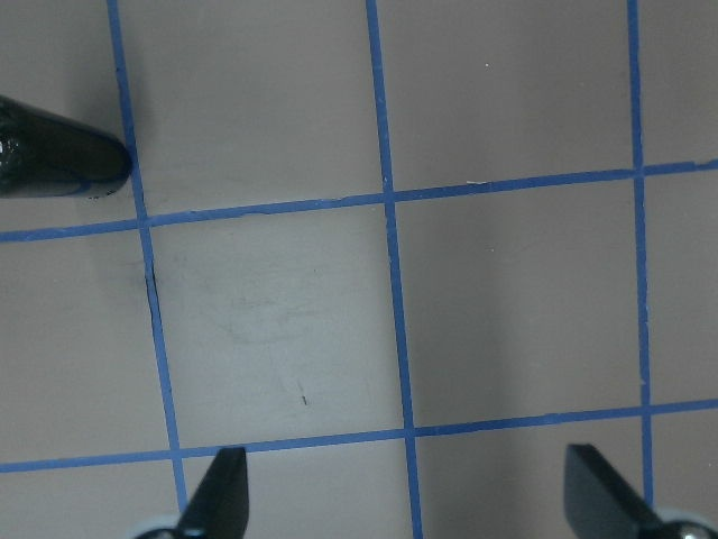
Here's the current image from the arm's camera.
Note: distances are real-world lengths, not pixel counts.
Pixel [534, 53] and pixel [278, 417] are 432 mm apart.
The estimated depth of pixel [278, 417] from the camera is 528 mm.
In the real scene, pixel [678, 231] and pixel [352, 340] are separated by 335 mm, point to point.
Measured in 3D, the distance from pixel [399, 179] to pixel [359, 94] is 88 mm.
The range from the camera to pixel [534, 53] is 486 mm.
